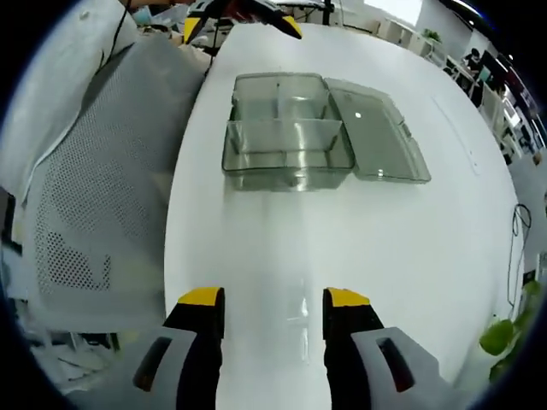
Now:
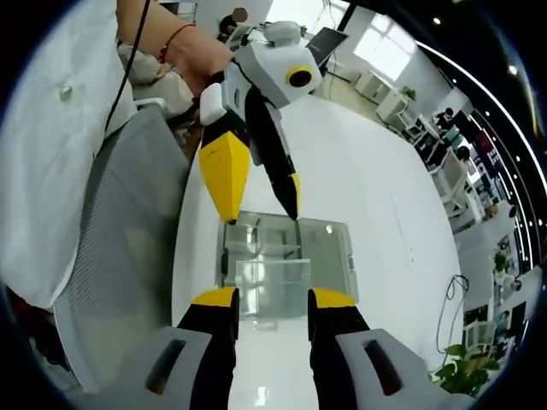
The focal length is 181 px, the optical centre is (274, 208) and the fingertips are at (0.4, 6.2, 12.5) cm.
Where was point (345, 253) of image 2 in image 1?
[395, 121]
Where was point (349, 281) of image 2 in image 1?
[411, 151]
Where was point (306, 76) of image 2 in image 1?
out of view
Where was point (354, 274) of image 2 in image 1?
[414, 143]
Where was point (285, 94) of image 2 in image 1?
out of view
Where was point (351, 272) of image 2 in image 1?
[410, 140]
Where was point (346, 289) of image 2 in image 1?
[407, 157]
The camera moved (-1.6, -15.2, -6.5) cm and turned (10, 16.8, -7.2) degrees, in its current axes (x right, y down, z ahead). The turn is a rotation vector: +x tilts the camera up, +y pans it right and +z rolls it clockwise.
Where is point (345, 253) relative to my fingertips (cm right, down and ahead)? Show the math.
Match in image 1: (395, 121)
Lens distortion: too large to triangulate
Depth ≈ 32.0 cm
Right of the camera ≈ 13.7 cm
Down from the camera ≈ 8.6 cm
Offset = (right, down, depth) − fingertips = (13.7, 8.6, 32.0) − (0.4, 6.2, 12.5) = (13.3, 2.4, 19.5) cm
Would closing now pinch that exact spot? no
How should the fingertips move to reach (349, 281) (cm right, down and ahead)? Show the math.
Match in image 1: (411, 151)
Lens distortion: too large to triangulate
Depth ≈ 29.4 cm
Right of the camera ≈ 14.0 cm
Down from the camera ≈ 13.5 cm
Offset = (right, down, depth) − fingertips = (14.0, 13.5, 29.4) − (0.4, 6.2, 12.5) = (13.6, 7.3, 16.9) cm
Would closing now pinch that exact spot? no
